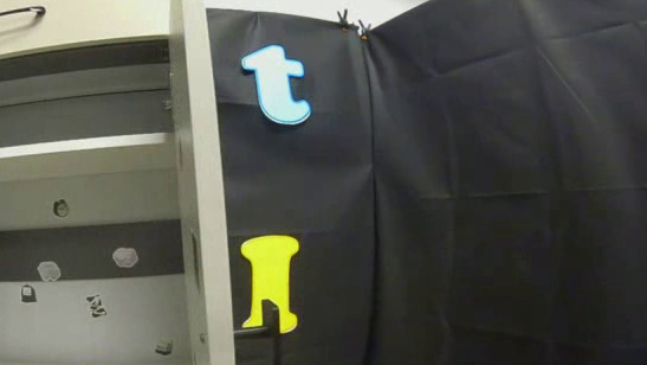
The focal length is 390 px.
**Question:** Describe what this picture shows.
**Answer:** A blue letter t and a yellow letter I are on a black sheet, next to a pale unit with small stickers or objects in its lower part.

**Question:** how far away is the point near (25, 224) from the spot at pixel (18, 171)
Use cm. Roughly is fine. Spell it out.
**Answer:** Five centimetres

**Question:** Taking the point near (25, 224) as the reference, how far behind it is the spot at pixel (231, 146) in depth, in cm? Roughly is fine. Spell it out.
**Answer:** Twelve centimetres

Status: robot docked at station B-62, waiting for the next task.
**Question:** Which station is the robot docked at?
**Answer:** Station B-62

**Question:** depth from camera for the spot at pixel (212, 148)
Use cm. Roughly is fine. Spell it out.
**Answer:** Six centimetres

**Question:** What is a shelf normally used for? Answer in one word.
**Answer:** Storage

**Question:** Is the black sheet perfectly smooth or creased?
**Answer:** The black sheet is creased.

